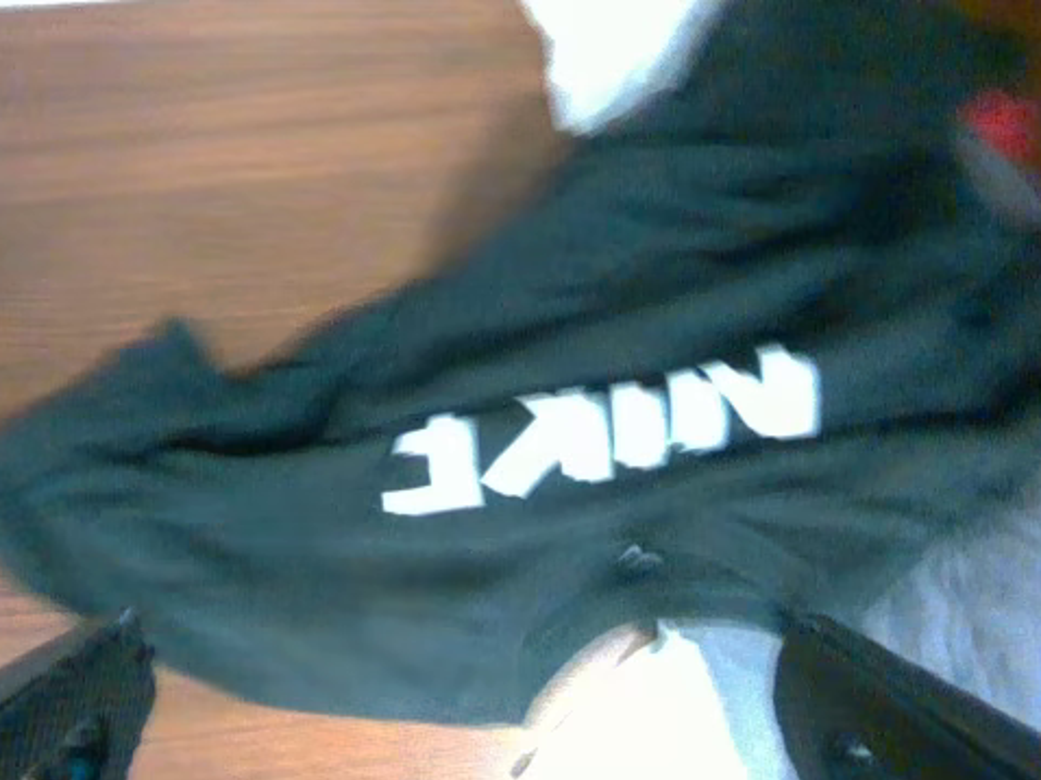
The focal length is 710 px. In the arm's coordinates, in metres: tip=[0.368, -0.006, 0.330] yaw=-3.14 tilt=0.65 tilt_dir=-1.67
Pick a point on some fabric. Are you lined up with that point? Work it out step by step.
Fabric: at (726, 384)
Going straight down, the gripper lands at: (419, 572)
Gap right in the image ≈ 0.176 m
Gap up in the image ≈ 0.109 m
Image right, in the arm's axes = (cos(yaw), sin(yaw)) = (cos(-3.14), sin(-3.14)) = (-1.000, -0.002)
Image up, in the arm's axes = (-sin(yaw), cos(yaw)) = (0.002, -1.000)
Move = gap right × image right + gap up × image up = 0.176 × (-1.000, -0.002) + 0.109 × (0.002, -1.000) = (-0.176, -0.109) m
New position = tip + move = (0.368, -0.006) + (-0.176, -0.109) = (0.192, -0.115) m
Distance to move = √((-0.176)² + (-0.109)²) = 0.207 m
Lined up (within 0.02 m)? 0.207 ≥ 0.02, so no
